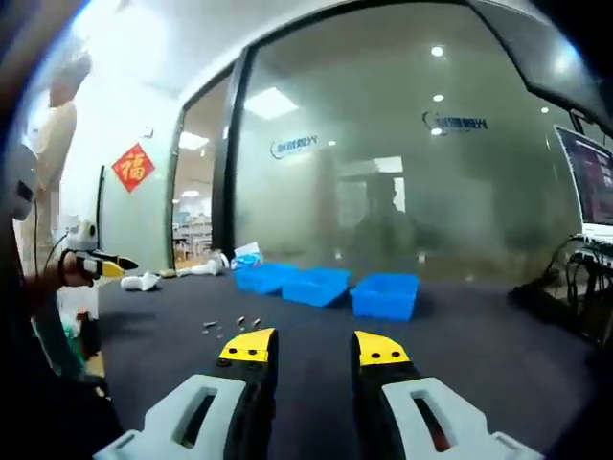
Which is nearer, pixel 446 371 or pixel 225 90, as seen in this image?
pixel 446 371

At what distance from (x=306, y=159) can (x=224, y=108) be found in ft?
2.59

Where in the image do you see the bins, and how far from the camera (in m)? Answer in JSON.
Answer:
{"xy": [326, 286], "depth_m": 0.425}

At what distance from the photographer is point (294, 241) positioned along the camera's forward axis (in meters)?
0.81

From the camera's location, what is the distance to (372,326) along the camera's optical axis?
1.021ft

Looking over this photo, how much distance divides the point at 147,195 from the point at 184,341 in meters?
1.74

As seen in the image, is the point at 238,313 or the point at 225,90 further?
the point at 225,90

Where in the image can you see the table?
[479,345]

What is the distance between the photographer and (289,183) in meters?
0.82

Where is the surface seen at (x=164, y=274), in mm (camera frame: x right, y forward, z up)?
(-548, 575, -138)

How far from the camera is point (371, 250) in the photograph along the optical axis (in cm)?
65.6

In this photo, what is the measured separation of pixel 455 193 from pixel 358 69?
62.9 cm

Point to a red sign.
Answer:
[134,166]

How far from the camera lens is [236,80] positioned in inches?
38.84

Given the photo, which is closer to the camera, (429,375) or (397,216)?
(429,375)

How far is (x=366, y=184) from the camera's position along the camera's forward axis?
2.141 ft

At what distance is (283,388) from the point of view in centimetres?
16.8

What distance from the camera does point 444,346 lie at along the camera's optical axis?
21.1 cm

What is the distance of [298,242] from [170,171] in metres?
1.58

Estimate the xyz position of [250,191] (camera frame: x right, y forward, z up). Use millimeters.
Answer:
(-320, 943, 221)

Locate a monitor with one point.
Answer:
(589,182)
